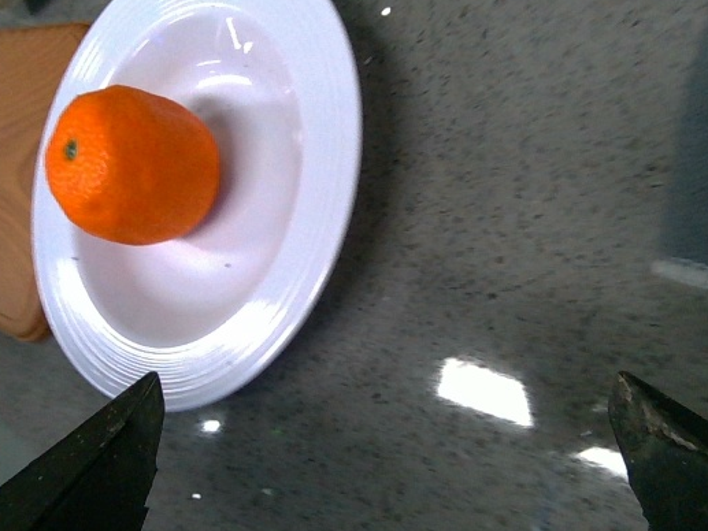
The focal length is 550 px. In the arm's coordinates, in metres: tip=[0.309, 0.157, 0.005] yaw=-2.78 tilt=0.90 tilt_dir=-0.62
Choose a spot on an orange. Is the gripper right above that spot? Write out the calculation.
Orange: at (130, 162)
Spot straight below the gripper: (533, 380)
Gap right in the image ≈ -0.137 m
Gap up in the image ≈ 0.085 m
Image right, in the arm's axes = (cos(yaw), sin(yaw)) = (cos(-2.78), sin(-2.78)) = (-0.935, -0.354)
Image up, in the arm's axes = (-sin(yaw), cos(yaw)) = (0.354, -0.935)
Move = gap right × image right + gap up × image up = -0.137 × (-0.935, -0.354) + 0.085 × (0.354, -0.935) = (0.158, -0.031) m
Goal = tip + move = (0.309, 0.157) + (0.158, -0.031) = (0.467, 0.126) m
Distance to move = √(0.158² + (-0.031)²) = 0.161 m
Lined up (within 0.02 m)? 0.161 ≥ 0.02, so no
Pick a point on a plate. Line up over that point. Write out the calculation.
Plate: at (225, 29)
Spot straight below the gripper: (533, 380)
Gap right in the image ≈ -0.129 m
Gap up in the image ≈ 0.165 m
Image right, in the arm's axes = (cos(yaw), sin(yaw)) = (cos(-2.78), sin(-2.78)) = (-0.935, -0.354)
Image up, in the arm's axes = (-sin(yaw), cos(yaw)) = (0.354, -0.935)
Move = gap right × image right + gap up × image up = -0.129 × (-0.935, -0.354) + 0.165 × (0.354, -0.935) = (0.179, -0.109) m
Goal = tip + move = (0.309, 0.157) + (0.179, -0.109) = (0.488, 0.048) m
Distance to move = √(0.179² + (-0.109)²) = 0.210 m
Already lined up (within 0.02 m)? 0.210 ≥ 0.02, so no
